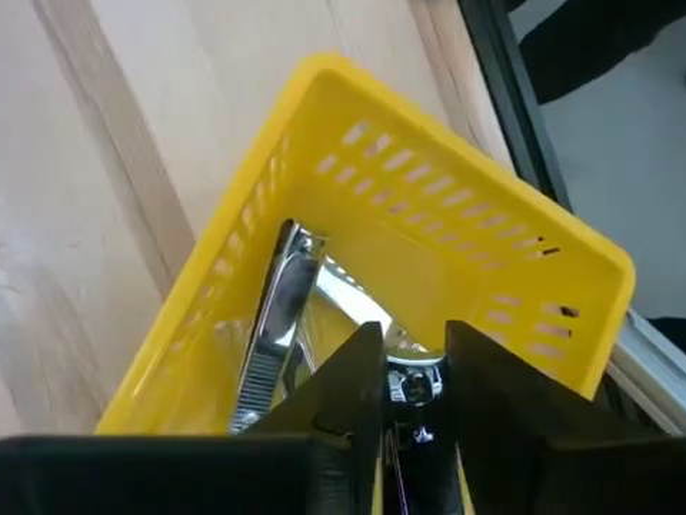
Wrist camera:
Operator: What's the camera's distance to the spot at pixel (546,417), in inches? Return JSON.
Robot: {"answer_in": 2.4}
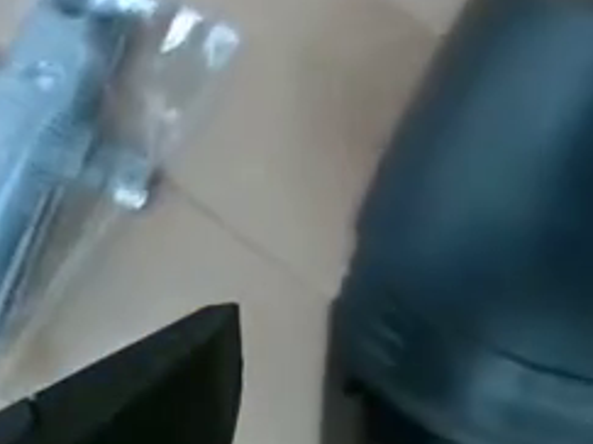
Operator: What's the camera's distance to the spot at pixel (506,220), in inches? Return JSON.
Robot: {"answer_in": 3.2}
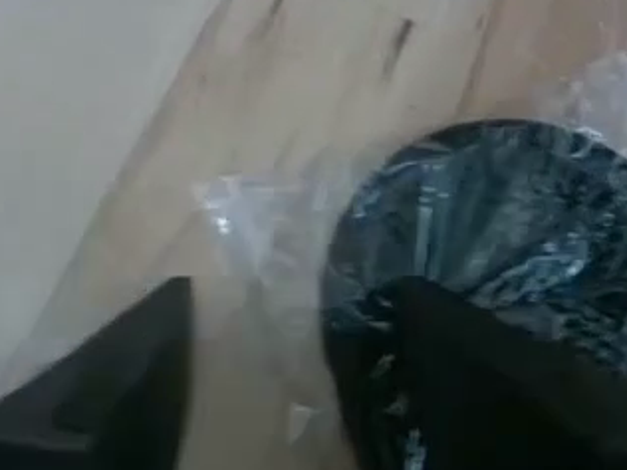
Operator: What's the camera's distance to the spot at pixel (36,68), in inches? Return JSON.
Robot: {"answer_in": 4.5}
